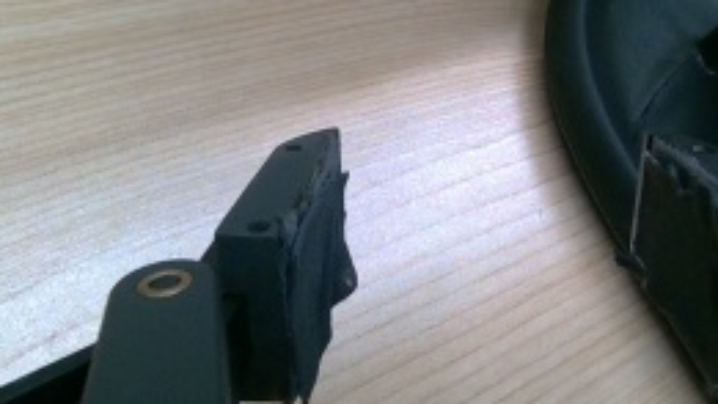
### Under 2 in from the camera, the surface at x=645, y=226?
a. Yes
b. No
b.

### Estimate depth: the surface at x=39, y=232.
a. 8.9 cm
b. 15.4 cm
b.

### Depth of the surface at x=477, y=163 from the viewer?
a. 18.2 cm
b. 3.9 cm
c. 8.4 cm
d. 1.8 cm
a.

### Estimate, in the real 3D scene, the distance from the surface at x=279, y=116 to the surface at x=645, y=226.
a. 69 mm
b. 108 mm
b.

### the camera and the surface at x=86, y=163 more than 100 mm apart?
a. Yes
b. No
a.

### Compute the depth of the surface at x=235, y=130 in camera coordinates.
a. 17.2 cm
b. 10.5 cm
a.

